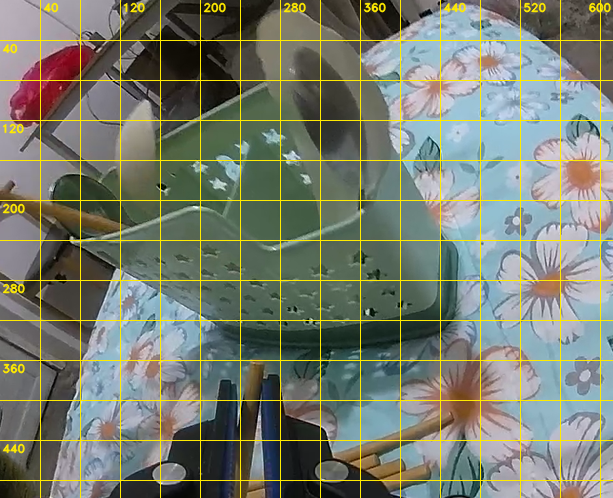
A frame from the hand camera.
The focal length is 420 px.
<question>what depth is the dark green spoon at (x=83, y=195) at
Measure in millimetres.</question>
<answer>About 225 millimeters</answer>
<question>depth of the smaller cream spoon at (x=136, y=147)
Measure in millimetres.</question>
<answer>About 178 millimeters</answer>
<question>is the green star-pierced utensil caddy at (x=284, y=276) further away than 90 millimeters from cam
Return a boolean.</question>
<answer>True</answer>
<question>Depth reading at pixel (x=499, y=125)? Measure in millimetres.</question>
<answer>About 257 millimeters</answer>
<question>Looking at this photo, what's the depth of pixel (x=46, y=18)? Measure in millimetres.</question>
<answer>About 1944 millimeters</answer>
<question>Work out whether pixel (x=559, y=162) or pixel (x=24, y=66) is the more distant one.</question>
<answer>Pixel (x=24, y=66)</answer>
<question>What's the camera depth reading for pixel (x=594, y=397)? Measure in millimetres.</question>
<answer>About 143 millimeters</answer>
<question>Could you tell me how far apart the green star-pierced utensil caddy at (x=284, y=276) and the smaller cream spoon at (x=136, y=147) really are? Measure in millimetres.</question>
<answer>About 91 millimeters</answer>
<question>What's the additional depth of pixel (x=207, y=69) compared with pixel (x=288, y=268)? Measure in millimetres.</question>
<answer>About 1777 millimeters</answer>
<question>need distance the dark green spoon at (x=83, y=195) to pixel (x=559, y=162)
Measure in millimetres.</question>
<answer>About 284 millimeters</answer>
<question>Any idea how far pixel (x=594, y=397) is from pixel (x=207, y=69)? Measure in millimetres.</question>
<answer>About 2154 millimeters</answer>
